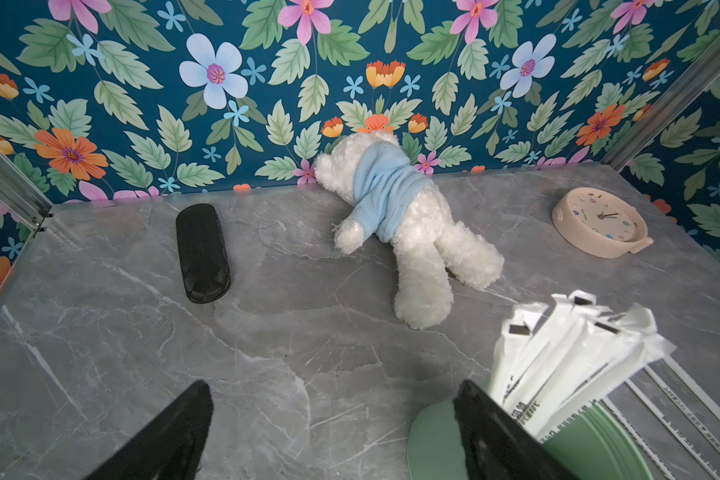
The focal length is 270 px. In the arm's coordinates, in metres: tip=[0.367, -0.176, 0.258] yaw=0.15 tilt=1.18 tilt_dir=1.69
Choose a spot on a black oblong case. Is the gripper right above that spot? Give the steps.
Black oblong case: pixel (202, 249)
Spot straight below the gripper: (321, 455)
Offset right in the picture ≈ -0.177 m
Offset up in the picture ≈ 0.216 m
Picture right, in the arm's axes = (cos(yaw), sin(yaw)) = (cos(0.15), sin(0.15)) = (0.989, 0.149)
Picture up, in the arm's axes = (-sin(yaw), cos(yaw)) = (-0.149, 0.989)
Move = offset right * picture right + offset up * picture up = -0.177 * (0.989, 0.149) + 0.216 * (-0.149, 0.989) = (-0.207, 0.187) m
Target = tip + move = (0.367, -0.176) + (-0.207, 0.187) = (0.160, 0.011) m
Distance to move = sqrt((-0.207)^2 + 0.187^2) = 0.279 m
Lined up (within 0.02 m)? 0.279 >= 0.02, so no
